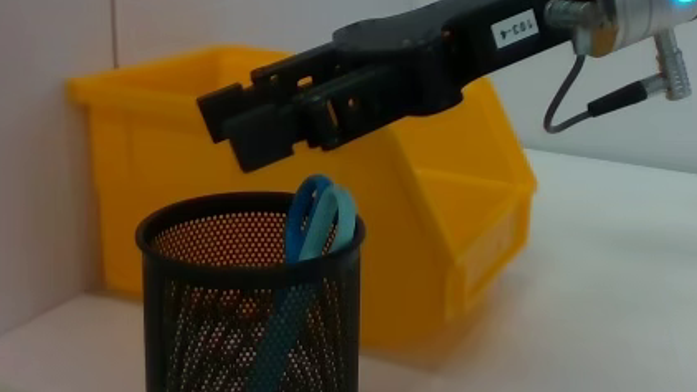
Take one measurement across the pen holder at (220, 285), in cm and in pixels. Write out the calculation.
Actual span ~ 7.5 cm
Opposite edges: (147, 364), (357, 364)
Span in pixels = 357 - 147 = 210 px
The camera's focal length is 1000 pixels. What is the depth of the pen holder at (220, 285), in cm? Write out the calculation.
Distance = focal length * actual span / span in pixels = 1000 * 7.5 / 210 = 35.7 cm
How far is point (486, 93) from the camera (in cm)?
57.9
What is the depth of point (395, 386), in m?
0.473
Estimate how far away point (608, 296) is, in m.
0.586
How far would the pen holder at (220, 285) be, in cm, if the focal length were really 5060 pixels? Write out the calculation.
Distance = focal length * actual span / span in pixels = 5060 * 7.5 / 210 = 180.7 cm
